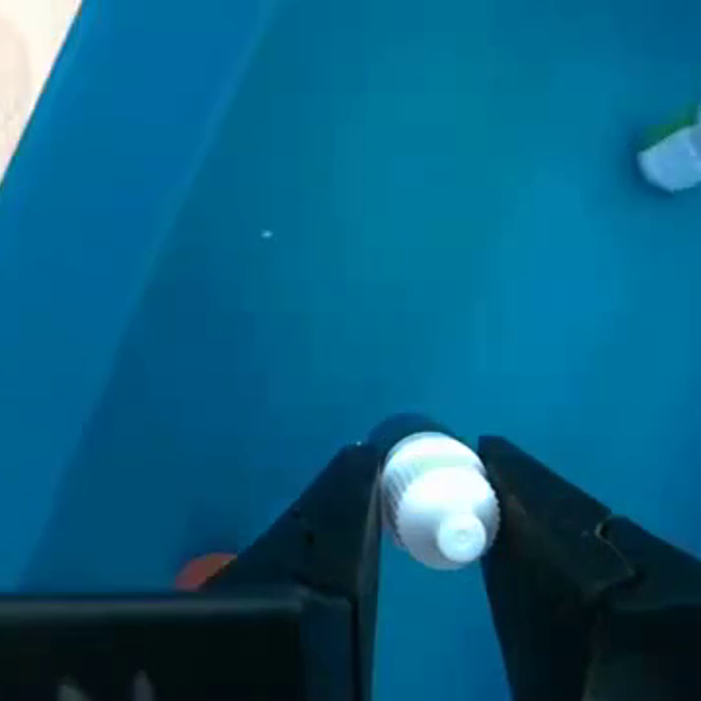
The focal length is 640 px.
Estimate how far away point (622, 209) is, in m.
0.162
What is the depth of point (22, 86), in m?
0.137
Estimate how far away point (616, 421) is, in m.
0.164
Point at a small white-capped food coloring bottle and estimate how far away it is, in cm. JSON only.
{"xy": [439, 499], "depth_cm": 8.3}
